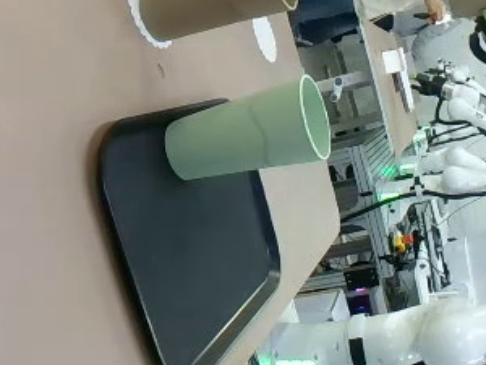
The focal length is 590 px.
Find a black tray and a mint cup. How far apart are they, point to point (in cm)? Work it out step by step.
Black tray: at (196, 240), depth ~ 62.8 cm
Mint cup: at (276, 127), depth ~ 55.0 cm
Gap in the image plane ~ 14.4 cm
Depth gap = 62.8 - 55.0 = 7.8 cm
Distance = sqrt(gap in the image plane**2 + depth gap**2) = sqrt(14.4**2 + 7.8**2) = 16.4 cm
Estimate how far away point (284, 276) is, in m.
0.84
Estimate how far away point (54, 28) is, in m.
0.47
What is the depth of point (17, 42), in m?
0.42
